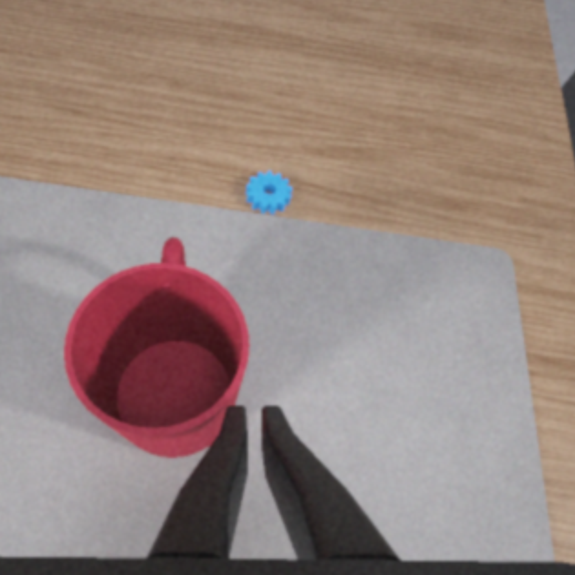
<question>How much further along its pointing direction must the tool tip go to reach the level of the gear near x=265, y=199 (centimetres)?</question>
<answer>18.8cm</answer>
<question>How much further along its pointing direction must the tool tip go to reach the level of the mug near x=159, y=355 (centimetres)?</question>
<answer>11.8cm</answer>
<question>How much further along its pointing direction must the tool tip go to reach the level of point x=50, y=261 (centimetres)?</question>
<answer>15.5cm</answer>
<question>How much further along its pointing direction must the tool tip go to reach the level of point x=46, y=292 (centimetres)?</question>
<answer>14.2cm</answer>
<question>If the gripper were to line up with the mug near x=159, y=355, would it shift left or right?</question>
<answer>left</answer>
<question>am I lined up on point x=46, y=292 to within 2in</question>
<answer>nope</answer>
